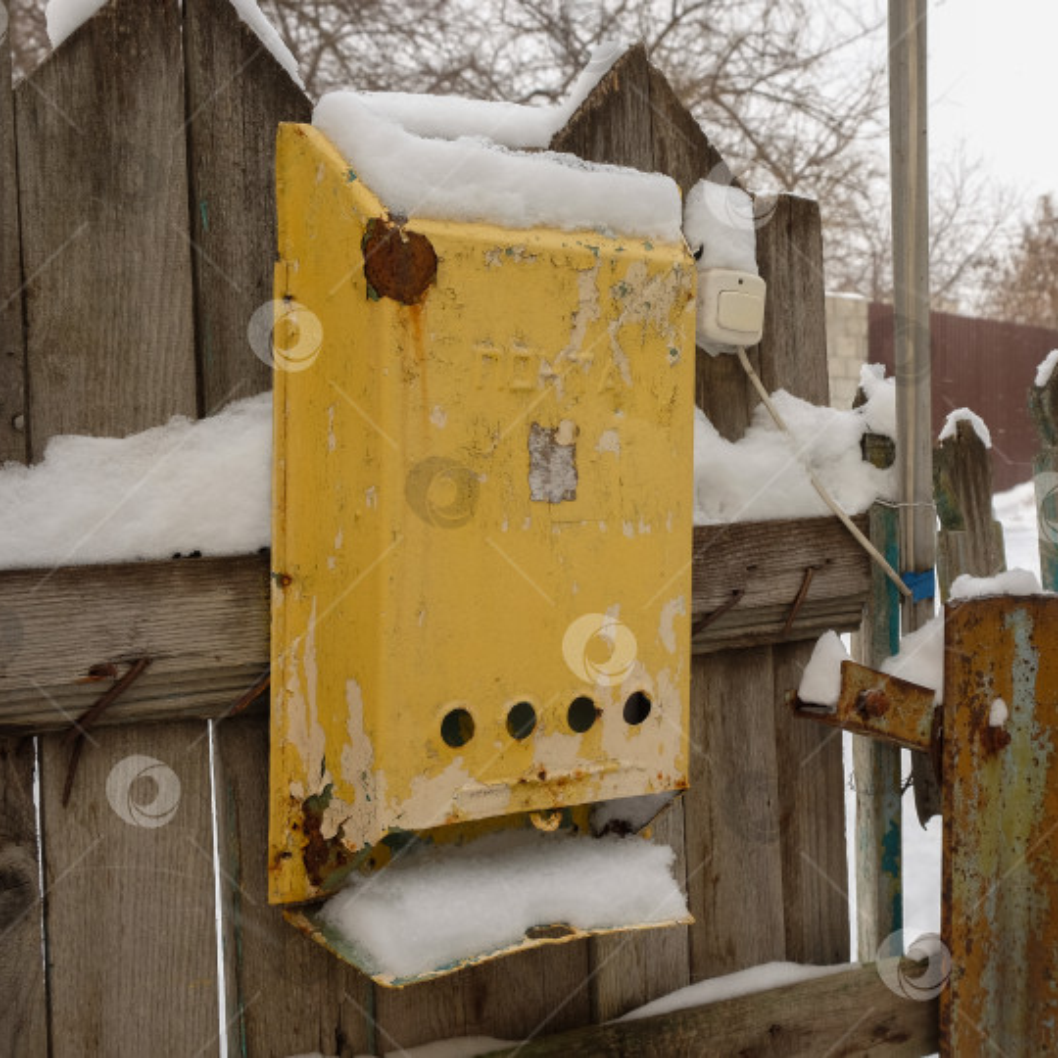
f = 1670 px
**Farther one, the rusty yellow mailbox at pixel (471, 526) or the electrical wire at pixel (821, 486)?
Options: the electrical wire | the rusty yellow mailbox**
the electrical wire

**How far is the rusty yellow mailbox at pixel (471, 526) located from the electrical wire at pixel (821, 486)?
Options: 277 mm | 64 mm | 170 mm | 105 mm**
277 mm

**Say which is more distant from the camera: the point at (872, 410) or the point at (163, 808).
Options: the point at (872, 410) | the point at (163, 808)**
the point at (872, 410)

